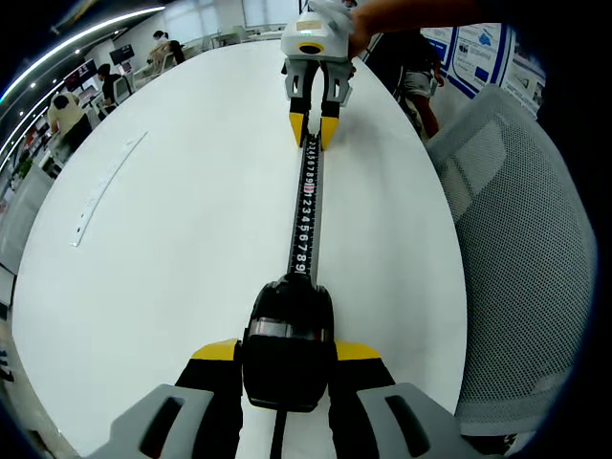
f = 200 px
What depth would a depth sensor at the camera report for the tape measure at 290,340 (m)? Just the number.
0.081

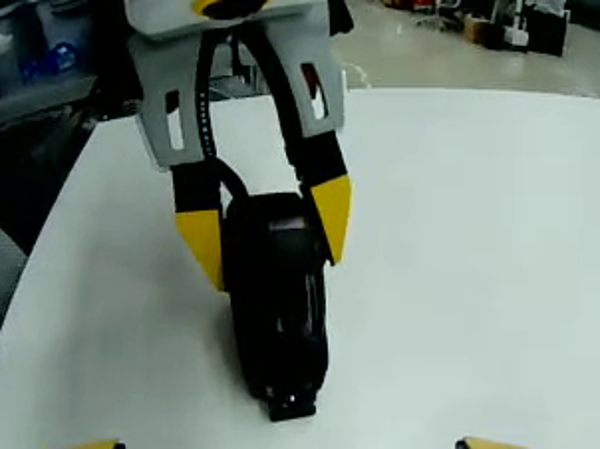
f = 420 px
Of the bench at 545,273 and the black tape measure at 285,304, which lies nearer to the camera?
black tape measure

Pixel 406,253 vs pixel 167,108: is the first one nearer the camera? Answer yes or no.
no

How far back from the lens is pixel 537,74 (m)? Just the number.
3.313

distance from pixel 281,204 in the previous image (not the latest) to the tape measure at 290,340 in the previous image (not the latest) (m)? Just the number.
0.160

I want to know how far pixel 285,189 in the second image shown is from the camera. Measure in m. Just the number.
0.369

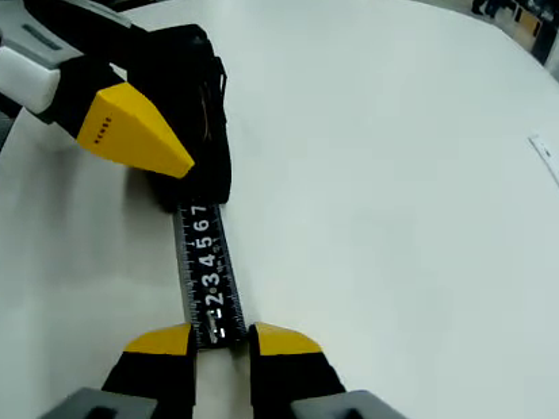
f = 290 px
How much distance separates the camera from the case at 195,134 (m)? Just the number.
0.124

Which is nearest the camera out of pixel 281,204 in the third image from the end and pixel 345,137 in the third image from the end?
pixel 281,204 in the third image from the end

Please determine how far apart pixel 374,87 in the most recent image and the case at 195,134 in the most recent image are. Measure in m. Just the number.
0.196

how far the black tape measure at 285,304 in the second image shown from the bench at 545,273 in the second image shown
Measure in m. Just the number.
0.216

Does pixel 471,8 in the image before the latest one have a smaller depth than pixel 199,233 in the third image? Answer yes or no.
no

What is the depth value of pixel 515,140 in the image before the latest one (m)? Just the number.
0.460

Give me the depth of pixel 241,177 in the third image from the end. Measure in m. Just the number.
0.237

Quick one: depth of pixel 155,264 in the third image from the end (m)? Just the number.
0.188

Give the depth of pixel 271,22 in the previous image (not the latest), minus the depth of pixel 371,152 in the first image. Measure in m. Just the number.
-0.087

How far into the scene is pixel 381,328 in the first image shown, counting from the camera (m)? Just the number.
0.158

